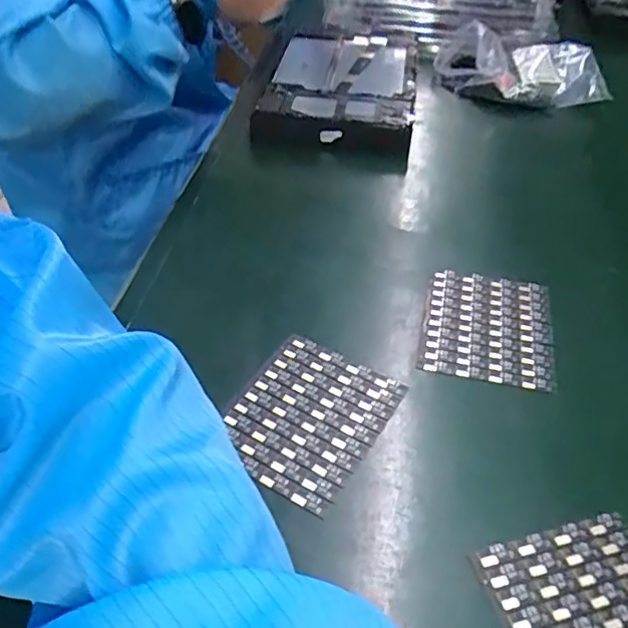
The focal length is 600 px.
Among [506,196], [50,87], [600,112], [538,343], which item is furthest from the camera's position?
[506,196]

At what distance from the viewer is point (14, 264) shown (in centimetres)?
28.2

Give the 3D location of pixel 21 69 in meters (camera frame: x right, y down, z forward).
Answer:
(-0.229, -0.192, 0.474)

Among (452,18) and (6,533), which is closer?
(6,533)

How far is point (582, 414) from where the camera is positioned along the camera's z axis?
35.3 centimetres

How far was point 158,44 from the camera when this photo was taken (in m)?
0.523

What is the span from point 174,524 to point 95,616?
0.124 ft

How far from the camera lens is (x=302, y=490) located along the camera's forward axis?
0.312 m

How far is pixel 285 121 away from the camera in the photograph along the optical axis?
1.937 ft

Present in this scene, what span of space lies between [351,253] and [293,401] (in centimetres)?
20.5

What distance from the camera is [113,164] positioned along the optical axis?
68.5cm

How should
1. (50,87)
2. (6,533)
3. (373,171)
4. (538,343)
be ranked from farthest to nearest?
(373,171) → (50,87) → (538,343) → (6,533)

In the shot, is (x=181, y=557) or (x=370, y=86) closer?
(x=181, y=557)

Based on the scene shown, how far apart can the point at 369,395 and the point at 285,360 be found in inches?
2.26

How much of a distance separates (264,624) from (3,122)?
0.468 metres

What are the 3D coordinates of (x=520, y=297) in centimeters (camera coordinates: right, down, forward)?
(14.1, -1.1, 41.4)

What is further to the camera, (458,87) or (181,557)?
(458,87)

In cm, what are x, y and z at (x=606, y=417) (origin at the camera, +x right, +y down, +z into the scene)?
(17.0, 6.0, 35.2)

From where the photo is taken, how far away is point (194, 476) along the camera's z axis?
0.752ft

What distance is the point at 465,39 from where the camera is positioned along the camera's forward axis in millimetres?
717

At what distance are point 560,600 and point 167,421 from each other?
0.195m

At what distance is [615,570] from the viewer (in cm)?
28.5

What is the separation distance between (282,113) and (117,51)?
0.522 feet
